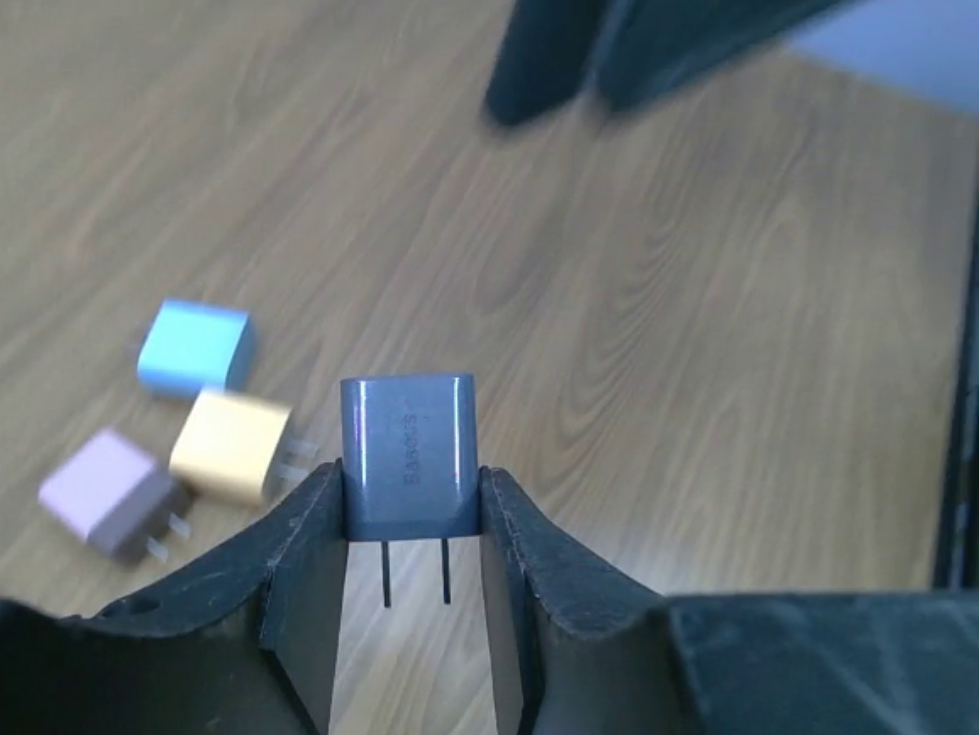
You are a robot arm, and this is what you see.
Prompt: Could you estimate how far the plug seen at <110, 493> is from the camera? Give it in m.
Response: 0.27 m.

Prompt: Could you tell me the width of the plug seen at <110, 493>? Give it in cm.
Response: 5 cm.

